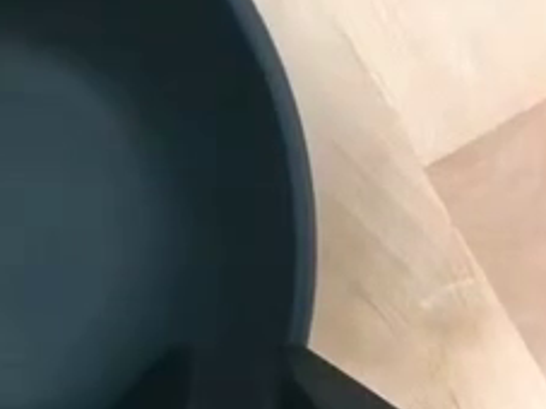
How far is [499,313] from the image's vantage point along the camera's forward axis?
18.7cm

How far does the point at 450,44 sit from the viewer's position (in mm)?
188

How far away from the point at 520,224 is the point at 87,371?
0.104m

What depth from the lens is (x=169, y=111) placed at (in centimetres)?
15.7

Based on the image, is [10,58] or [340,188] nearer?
[10,58]

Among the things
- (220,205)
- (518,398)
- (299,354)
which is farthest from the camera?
(518,398)

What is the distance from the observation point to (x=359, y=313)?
0.188m

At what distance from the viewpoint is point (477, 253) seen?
0.187m

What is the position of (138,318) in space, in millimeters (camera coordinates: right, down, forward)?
(-30, 25, 167)

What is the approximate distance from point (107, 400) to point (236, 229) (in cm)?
5.3

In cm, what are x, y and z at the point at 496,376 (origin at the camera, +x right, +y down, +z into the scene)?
(5.1, 4.0, 18.7)

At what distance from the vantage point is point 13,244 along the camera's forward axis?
17.2cm

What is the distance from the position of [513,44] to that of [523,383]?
78mm

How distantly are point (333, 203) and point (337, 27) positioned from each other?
0.136ft

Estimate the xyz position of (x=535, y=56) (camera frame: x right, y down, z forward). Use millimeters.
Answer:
(59, -33, 187)

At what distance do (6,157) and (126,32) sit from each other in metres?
0.044

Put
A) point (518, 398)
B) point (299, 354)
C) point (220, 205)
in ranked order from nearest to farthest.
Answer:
point (299, 354) < point (220, 205) < point (518, 398)

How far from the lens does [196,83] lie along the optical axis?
14.4cm

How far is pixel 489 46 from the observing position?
0.188 metres

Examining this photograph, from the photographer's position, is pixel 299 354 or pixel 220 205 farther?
pixel 220 205

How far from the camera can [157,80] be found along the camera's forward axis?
0.509 feet

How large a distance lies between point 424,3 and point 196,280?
85mm

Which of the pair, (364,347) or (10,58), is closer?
(10,58)
